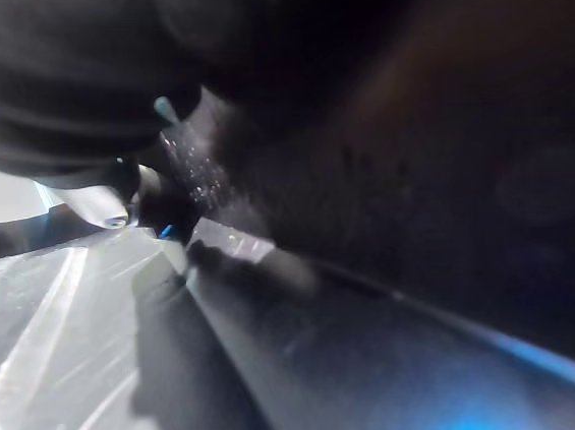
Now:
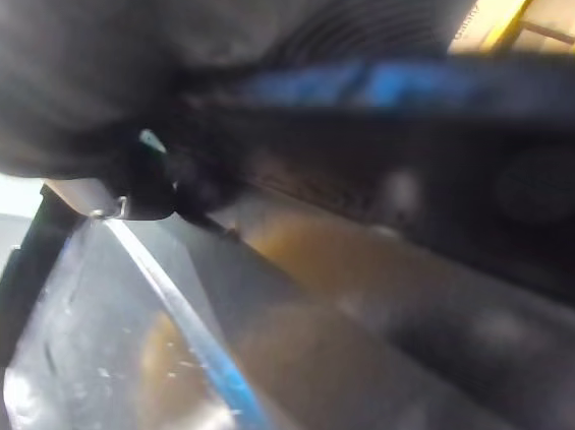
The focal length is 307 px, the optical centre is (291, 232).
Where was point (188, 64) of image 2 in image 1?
moved
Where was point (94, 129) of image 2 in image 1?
on the gripper
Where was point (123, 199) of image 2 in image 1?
on the gripper
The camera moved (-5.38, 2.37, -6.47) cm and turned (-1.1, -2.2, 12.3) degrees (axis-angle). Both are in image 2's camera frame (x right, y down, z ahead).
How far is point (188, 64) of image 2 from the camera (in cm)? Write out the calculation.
Same point in image 1: it moved, so can't triangulate
Depth by eye ~ 4.6 cm
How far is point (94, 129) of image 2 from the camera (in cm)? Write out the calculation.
Same point in image 1: it moves with the camera, so can't triangulate
Depth by eye ~ 4.8 cm
